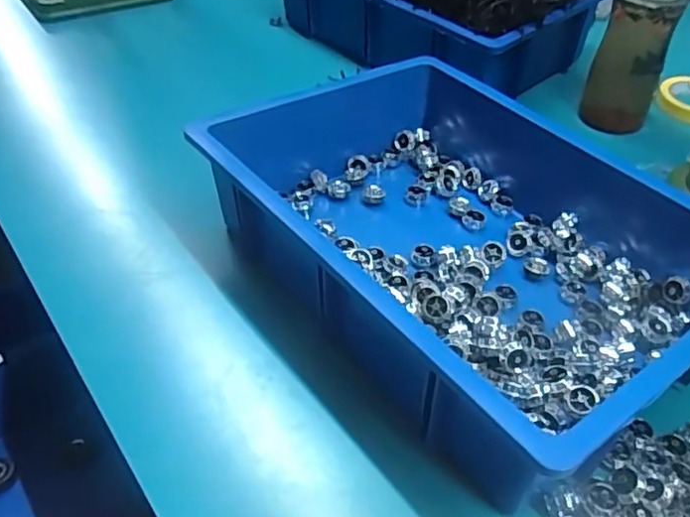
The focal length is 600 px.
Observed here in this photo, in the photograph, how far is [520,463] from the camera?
0.402 m

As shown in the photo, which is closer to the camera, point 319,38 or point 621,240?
point 621,240

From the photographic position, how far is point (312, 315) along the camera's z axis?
0.545 meters

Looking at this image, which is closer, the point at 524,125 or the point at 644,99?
the point at 524,125

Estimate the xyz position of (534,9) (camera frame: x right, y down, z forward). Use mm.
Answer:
(261, -339, 824)

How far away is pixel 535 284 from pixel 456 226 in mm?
117

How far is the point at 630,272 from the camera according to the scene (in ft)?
1.838

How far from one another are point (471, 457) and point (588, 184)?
32.1cm

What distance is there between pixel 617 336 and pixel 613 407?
0.180m

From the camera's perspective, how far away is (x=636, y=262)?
57.8 centimetres

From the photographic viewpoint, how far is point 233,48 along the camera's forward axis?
110.8 cm

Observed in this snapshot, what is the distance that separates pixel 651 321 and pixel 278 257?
343 millimetres

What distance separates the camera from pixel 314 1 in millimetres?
1014

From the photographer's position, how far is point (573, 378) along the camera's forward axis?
448mm

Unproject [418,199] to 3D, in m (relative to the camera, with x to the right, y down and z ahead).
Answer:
(0.084, -0.065, 0.671)

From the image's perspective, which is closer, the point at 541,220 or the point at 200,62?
the point at 541,220

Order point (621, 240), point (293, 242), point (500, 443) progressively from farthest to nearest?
point (621, 240), point (293, 242), point (500, 443)

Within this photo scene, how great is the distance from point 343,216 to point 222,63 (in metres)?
0.559

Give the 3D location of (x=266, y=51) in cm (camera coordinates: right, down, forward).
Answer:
(-13.1, -35.3, 106.6)

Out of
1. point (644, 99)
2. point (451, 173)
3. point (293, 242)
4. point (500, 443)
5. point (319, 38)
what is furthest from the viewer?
point (319, 38)

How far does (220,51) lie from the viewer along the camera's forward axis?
44.02 inches

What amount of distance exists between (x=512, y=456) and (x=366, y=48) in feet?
2.447

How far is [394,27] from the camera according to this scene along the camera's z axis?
87.8 cm
